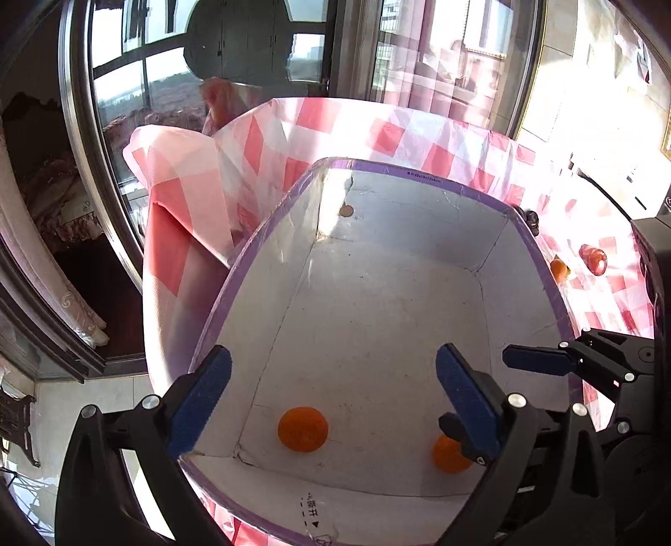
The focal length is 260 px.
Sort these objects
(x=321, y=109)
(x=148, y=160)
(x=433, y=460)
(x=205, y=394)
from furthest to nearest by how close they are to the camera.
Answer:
(x=321, y=109) → (x=433, y=460) → (x=148, y=160) → (x=205, y=394)

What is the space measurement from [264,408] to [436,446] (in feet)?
0.524

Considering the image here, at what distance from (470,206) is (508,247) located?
2.72 inches

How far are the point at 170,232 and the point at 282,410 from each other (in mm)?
172

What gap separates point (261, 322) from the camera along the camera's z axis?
0.210 metres

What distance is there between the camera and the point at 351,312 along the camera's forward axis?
281mm

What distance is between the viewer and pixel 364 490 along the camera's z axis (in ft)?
0.528

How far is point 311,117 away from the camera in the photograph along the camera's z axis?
0.339 metres

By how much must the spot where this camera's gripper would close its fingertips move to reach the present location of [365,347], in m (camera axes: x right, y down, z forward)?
(0.031, 0.037, 0.124)

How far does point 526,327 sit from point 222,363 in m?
0.265

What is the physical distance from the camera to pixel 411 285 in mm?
313

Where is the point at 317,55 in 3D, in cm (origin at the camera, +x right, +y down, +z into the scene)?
(-3.4, -43.7, 37.1)

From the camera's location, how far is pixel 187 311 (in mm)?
140

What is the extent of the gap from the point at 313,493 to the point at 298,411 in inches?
2.98

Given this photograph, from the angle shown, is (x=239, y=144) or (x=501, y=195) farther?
(x=501, y=195)

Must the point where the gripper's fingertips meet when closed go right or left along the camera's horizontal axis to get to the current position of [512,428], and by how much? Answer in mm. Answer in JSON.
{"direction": "right", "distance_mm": 52}

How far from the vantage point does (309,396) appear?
21.7 cm

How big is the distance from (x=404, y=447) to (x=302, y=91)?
1.961ft

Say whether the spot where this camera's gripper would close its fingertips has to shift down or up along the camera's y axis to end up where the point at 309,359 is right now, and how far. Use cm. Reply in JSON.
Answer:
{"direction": "down", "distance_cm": 4.5}

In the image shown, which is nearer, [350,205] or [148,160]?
[148,160]

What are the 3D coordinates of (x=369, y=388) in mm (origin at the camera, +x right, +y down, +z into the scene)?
(33, 105, 227)

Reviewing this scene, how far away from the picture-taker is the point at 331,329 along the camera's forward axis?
26.5cm

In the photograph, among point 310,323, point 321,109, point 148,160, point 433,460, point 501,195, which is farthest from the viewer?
point 501,195

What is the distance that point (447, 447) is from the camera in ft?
0.549

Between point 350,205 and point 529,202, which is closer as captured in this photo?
point 350,205

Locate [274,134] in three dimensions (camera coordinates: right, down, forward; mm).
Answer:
(-85, -200, 318)

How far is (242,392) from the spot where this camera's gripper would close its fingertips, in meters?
0.109
